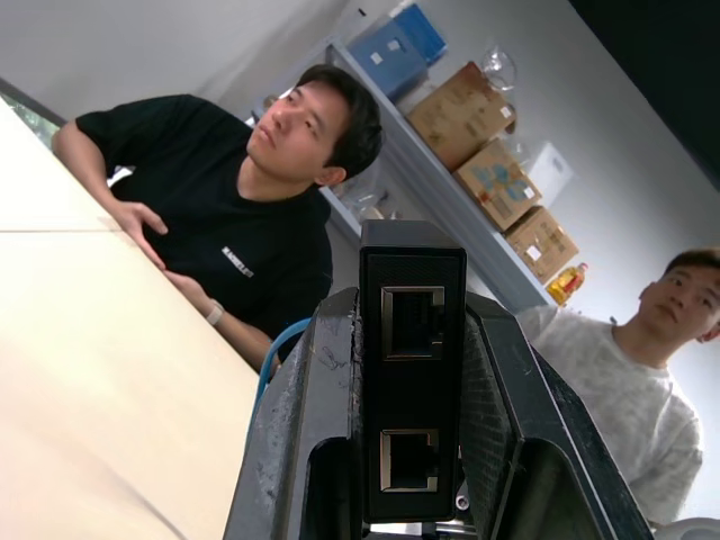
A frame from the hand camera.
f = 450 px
Input: Can you see whether point (244, 324) or point (450, 496) is farther from the camera? Tell me briefly.
Output: Of the two, point (244, 324) and point (450, 496), the farther is point (244, 324).
Input: Camera-to-point (217, 275) range? Roughly is fine. Tell me briefly.
Output: From the lens, point (217, 275) is about 87 centimetres away.
Input: From this vantage point, how far off is point (209, 143)? Roughly is fine. Tell me briefly.
Output: Seen from the camera, point (209, 143) lies at a depth of 93 centimetres.
Input: Estimate the distance that separates point (244, 324) and point (628, 437). Roughly is fine. Tell me briefly.
Output: The segment joining point (244, 324) and point (628, 437) has a length of 86 centimetres.
Input: Along the viewing direction, how far away is point (115, 133)? Roughly is fine. Tell me briefly.
Output: Point (115, 133) lies at roughly 86 centimetres from the camera.
Input: How far is it from point (209, 143) over to point (217, 275)? Roughly is fine. Tell me briefly.
Output: The vector from point (209, 143) to point (217, 275) has a length of 29 centimetres.
Input: What is the direct line distance between point (115, 133) and point (146, 201)? Roughly is fine. Tell me briefly.
Output: Between point (115, 133) and point (146, 201), the distance is 15 centimetres.
